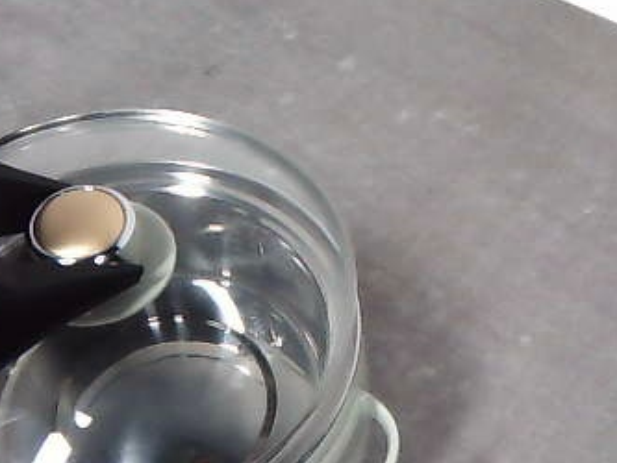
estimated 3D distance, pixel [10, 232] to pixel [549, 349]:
35.1 cm
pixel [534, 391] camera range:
55.5 cm
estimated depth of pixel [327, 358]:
44.1 cm
